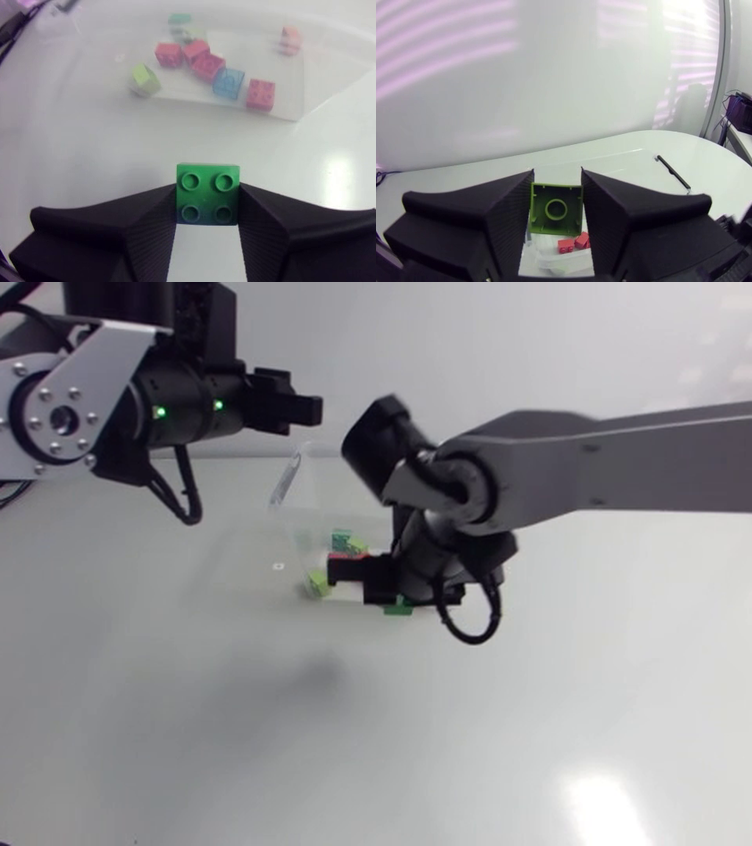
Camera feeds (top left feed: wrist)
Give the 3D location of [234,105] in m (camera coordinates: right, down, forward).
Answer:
(0.057, -0.044, 0.245)

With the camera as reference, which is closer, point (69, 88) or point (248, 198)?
point (248, 198)

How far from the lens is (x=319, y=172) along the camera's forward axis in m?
0.202

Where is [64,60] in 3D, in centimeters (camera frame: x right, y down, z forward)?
(-27.3, -16.9, 35.5)

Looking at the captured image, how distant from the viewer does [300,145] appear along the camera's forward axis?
21.5 centimetres

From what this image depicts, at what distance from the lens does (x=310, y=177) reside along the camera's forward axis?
0.203m

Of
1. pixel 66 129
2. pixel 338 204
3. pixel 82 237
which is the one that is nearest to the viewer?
pixel 82 237

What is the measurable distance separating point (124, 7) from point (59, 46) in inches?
7.19

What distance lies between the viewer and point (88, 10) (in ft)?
1.297

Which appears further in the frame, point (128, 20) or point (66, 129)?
point (128, 20)

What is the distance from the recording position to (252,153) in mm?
226

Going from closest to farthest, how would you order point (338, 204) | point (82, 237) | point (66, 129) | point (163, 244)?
point (82, 237), point (163, 244), point (338, 204), point (66, 129)

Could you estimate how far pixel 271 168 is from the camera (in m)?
0.217

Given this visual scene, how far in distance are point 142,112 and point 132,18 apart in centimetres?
21.9

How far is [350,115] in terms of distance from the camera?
0.207 metres

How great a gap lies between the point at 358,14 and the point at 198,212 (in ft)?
1.551

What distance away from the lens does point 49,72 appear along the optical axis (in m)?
0.357

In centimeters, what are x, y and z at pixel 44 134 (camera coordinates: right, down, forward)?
(-26.9, -1.0, 30.9)

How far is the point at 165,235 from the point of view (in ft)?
0.261

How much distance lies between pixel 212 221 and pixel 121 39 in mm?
348

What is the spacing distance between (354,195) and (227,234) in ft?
0.545

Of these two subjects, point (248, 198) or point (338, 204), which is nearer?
point (248, 198)

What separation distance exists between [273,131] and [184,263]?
190mm
